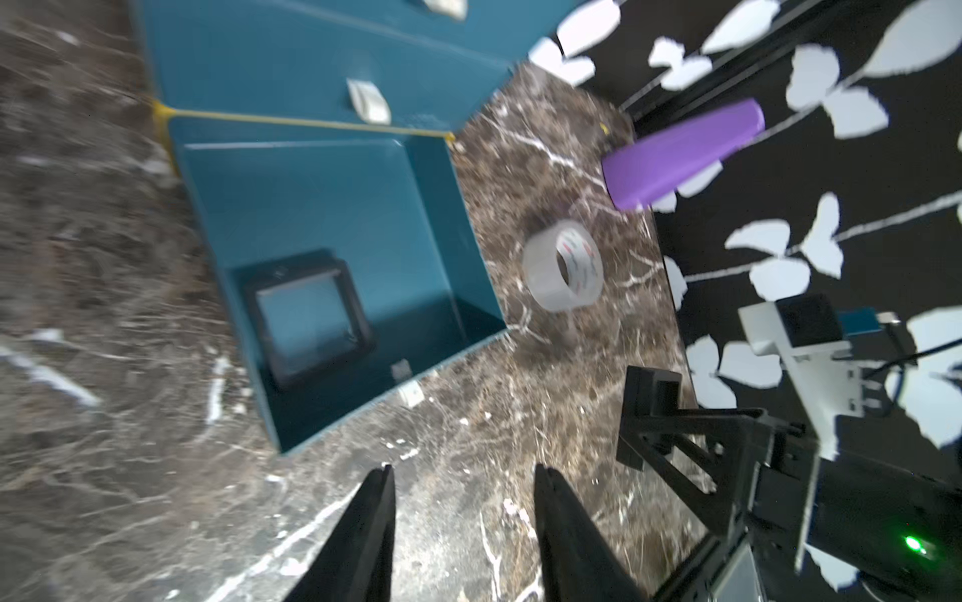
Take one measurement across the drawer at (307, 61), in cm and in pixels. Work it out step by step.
Physical span ≈ 18.6 cm
Edge pixels: (147, 48), (506, 78)
Span in the image = √((506 - 147)² + (78 - 48)²) = 360 px
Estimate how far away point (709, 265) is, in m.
0.659
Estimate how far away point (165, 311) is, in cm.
21.1
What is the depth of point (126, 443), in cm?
19.0
